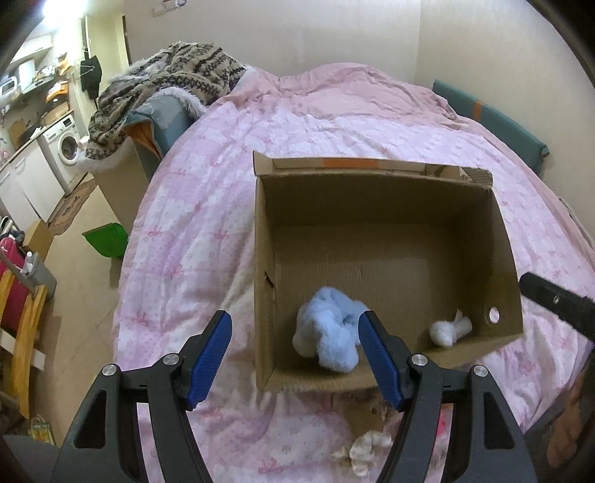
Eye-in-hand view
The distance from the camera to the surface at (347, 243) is 29.0 cm.
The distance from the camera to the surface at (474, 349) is 17.3 cm.
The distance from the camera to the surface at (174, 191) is 34.7 cm.
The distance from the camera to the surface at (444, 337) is 20.8 cm.
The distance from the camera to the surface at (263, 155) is 23.1 cm.
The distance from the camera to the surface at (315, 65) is 117.1 cm.
